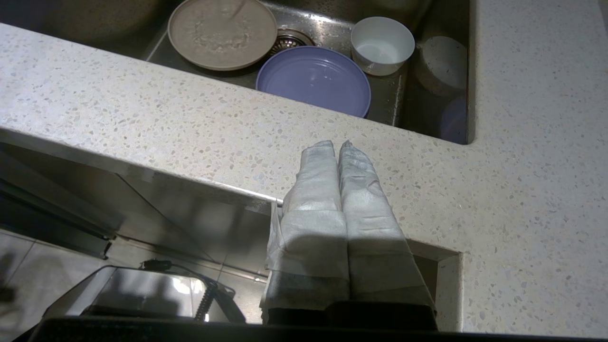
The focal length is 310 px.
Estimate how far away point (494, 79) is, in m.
0.307
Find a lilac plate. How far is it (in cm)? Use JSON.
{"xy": [314, 79], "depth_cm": 54.9}
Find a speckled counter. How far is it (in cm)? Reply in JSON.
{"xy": [143, 118], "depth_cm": 25.3}
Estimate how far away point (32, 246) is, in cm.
100.2
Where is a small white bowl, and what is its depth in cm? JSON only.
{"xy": [383, 44], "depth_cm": 57.7}
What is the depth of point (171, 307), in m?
0.727
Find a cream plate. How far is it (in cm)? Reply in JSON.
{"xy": [222, 33], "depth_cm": 57.1}
